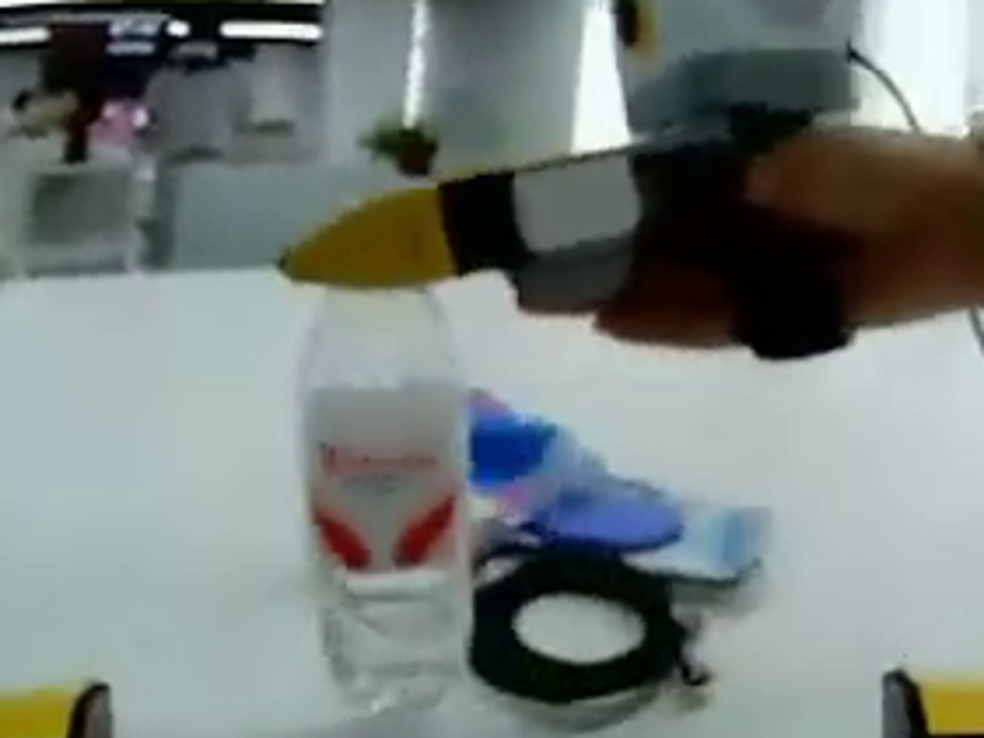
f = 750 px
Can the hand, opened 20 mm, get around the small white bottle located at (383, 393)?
no

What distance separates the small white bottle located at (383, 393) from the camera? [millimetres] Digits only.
204

